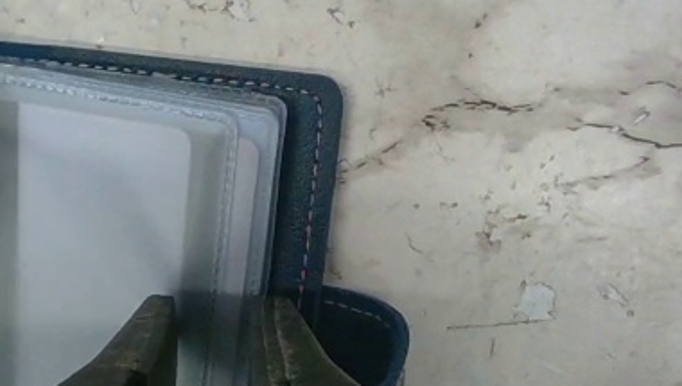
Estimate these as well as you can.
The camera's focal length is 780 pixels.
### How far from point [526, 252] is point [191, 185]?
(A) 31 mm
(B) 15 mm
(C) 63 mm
(C) 63 mm

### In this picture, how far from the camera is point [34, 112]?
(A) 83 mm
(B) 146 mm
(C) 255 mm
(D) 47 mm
(B) 146 mm

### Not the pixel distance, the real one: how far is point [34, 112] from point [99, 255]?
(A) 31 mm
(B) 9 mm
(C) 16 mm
(A) 31 mm

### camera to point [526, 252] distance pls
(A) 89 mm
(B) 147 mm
(B) 147 mm

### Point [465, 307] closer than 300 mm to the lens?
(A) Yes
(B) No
(A) Yes

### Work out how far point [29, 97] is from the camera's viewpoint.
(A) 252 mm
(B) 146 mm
(B) 146 mm

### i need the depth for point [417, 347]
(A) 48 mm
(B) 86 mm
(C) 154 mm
(C) 154 mm

